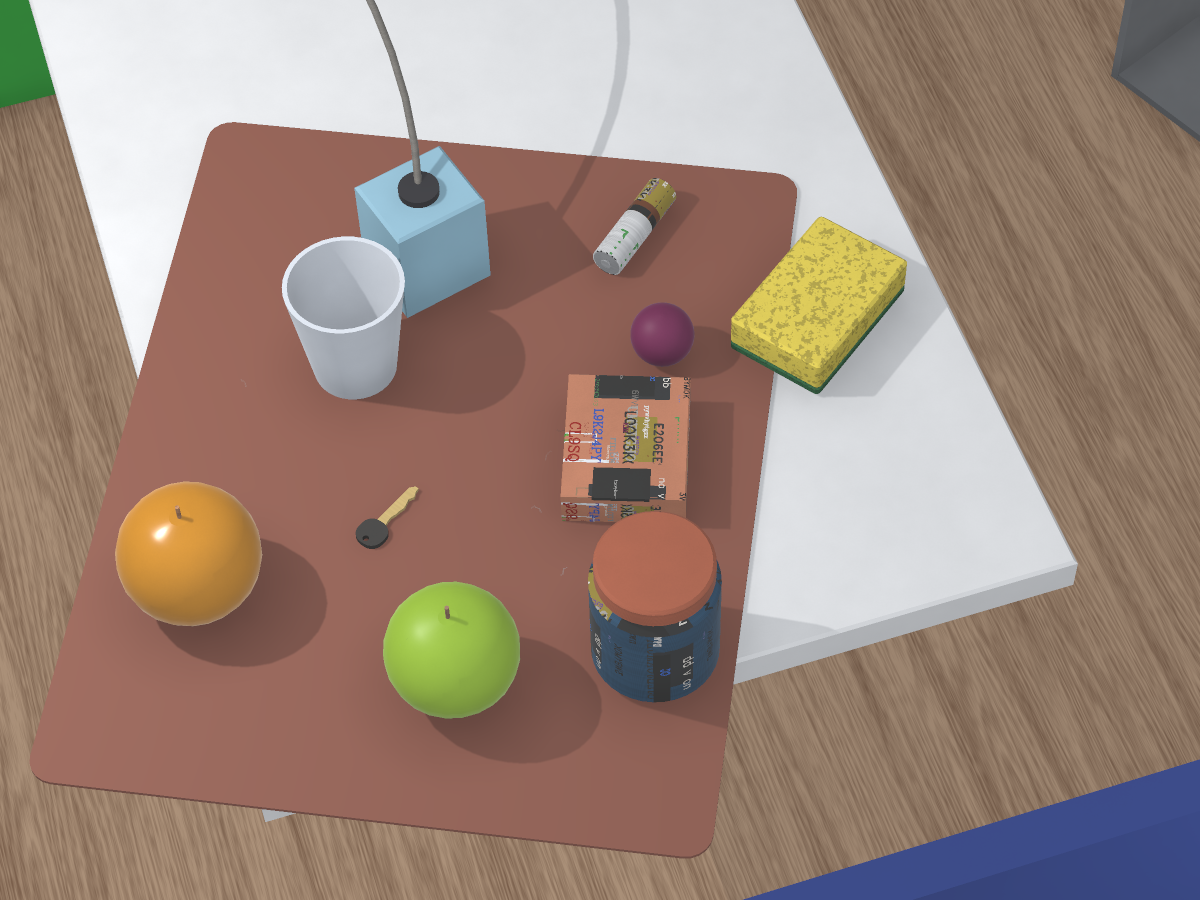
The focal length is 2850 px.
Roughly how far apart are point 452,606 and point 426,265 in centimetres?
26.9

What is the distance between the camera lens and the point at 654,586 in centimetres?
156.9

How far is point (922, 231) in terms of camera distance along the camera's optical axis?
2892mm

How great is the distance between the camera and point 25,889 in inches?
98.08

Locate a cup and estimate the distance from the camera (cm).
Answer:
[347,300], 177.0 cm

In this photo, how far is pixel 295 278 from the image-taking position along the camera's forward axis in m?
1.73

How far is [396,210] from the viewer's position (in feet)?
5.75

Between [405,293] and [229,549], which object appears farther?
[405,293]

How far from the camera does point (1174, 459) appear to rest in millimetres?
2727

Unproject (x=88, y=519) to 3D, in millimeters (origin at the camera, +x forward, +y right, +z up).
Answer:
(2712, -486, -66)

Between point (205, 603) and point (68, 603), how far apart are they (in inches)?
41.96

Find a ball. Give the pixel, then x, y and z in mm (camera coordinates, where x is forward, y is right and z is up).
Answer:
(662, 334), at (1746, 38, 71)

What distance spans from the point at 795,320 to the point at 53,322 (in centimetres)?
127.8

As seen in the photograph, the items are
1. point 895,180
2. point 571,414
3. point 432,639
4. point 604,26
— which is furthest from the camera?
point 895,180

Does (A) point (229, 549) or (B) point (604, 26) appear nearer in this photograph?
(A) point (229, 549)

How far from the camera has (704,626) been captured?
1587mm

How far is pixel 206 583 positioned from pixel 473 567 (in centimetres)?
16.6

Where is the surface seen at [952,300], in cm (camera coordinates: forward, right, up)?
(284.1, 35.1, 14.9)

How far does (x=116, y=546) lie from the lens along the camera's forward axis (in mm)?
1645
